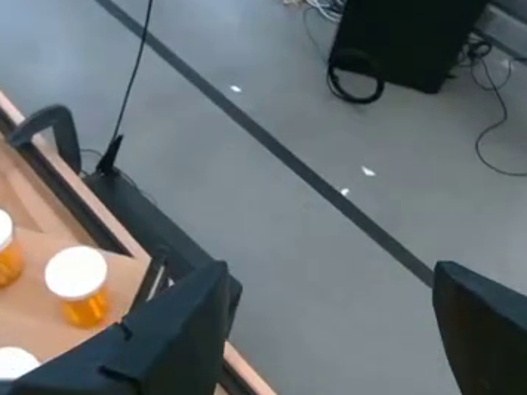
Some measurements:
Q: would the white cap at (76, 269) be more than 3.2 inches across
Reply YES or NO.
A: NO.
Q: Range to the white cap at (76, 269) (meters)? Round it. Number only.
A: 0.38
